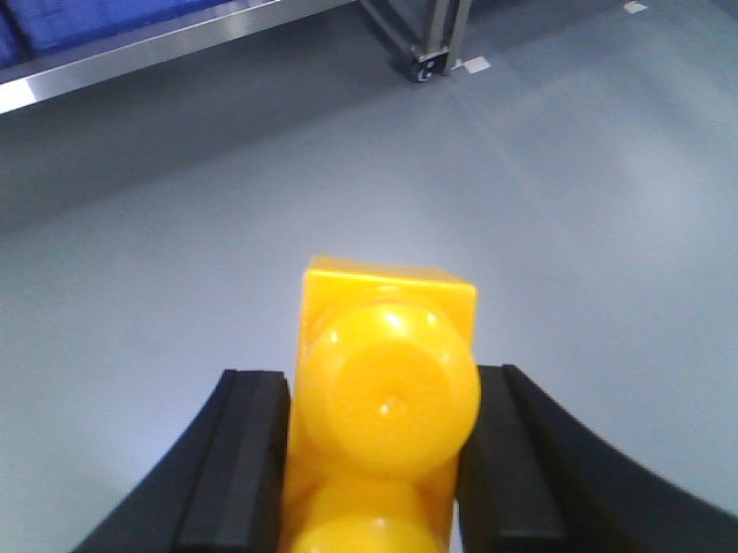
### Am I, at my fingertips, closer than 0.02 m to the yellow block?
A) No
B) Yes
A

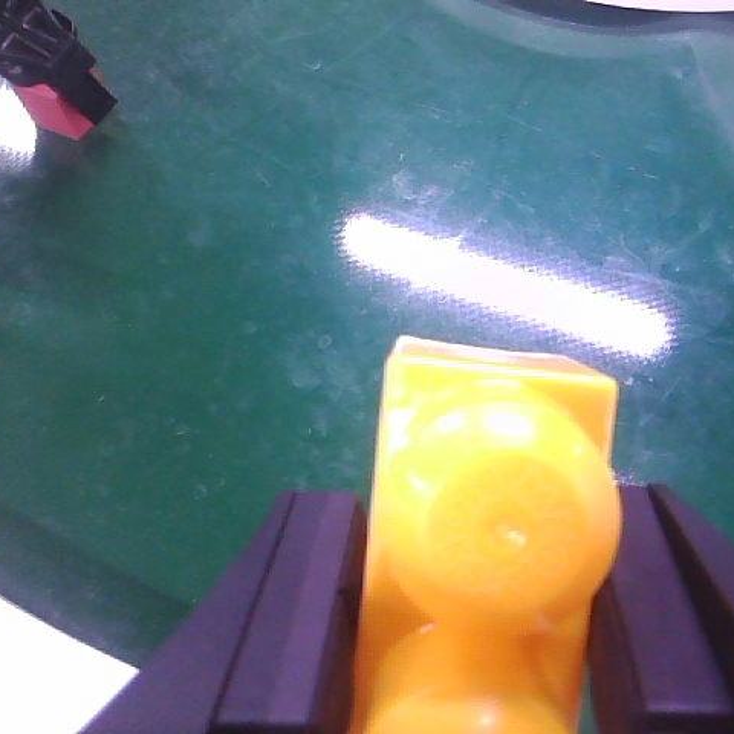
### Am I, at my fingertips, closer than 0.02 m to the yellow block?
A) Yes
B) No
B

